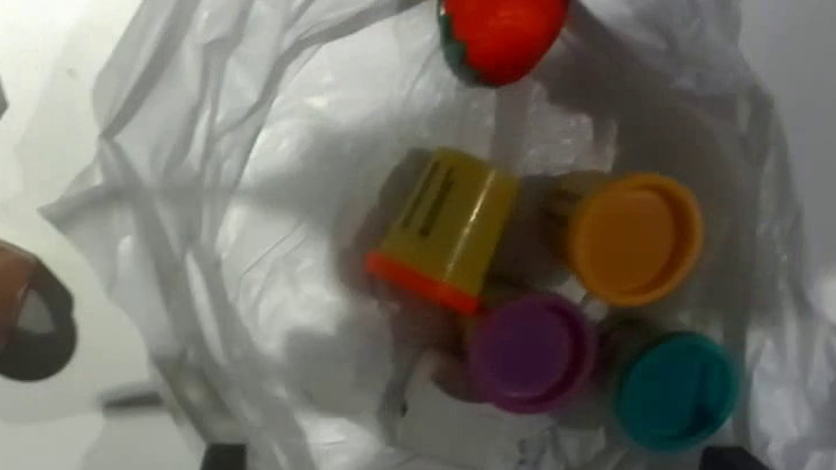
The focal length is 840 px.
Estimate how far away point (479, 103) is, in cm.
35.0
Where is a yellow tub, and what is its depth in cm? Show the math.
Location: (453, 223)
Edges: (415, 297), (471, 155)
Size in pixels = sqrt((471 - 415)**2 + (297 - 155)**2) = 153 px
Real size ~ 5.9 cm
Distance = focal length * real size / size in pixels = 840 * 5.9 / 153 = 32.4 cm
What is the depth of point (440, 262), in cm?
32.8
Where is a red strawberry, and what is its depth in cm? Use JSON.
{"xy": [506, 16], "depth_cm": 30.1}
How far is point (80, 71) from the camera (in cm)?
33.4
